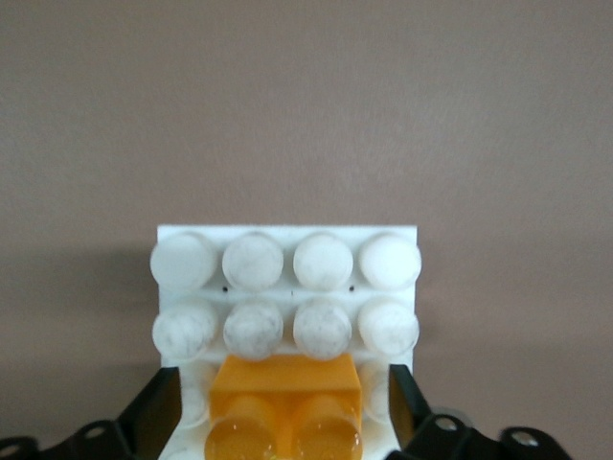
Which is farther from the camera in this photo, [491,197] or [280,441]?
[491,197]

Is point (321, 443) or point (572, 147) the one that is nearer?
point (321, 443)

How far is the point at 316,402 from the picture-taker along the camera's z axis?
140mm

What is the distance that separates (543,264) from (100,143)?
0.769 feet

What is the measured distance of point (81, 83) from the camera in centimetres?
17.6

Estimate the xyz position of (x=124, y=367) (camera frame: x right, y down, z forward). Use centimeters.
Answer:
(-9.4, 6.8, 18.8)

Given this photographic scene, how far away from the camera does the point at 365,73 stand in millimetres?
183

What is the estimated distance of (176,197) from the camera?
0.18 metres

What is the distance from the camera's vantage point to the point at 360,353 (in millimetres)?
173

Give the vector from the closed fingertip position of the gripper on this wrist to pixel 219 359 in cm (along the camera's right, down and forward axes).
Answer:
(-3.2, -0.3, 1.1)

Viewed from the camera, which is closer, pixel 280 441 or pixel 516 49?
pixel 280 441

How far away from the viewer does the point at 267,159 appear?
0.18 meters

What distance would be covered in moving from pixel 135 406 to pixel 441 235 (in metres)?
0.15

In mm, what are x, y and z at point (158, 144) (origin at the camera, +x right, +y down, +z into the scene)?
(-74, -44, 180)

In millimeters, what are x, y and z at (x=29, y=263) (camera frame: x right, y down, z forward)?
(-138, 14, 182)

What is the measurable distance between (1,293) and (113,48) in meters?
0.13

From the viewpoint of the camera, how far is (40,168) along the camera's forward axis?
179mm

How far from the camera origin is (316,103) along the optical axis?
0.18 metres

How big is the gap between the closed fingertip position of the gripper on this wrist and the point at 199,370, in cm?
4.2

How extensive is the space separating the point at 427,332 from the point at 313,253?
3.20 inches

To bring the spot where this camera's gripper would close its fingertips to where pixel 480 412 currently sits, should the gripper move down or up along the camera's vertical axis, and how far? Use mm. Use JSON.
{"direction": "down", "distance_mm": 35}

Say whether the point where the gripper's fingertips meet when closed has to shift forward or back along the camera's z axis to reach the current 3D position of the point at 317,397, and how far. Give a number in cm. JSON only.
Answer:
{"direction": "back", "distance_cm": 2.1}

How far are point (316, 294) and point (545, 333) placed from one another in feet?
0.42

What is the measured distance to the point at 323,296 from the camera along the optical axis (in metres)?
0.17

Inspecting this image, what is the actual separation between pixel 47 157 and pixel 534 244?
25.0 cm
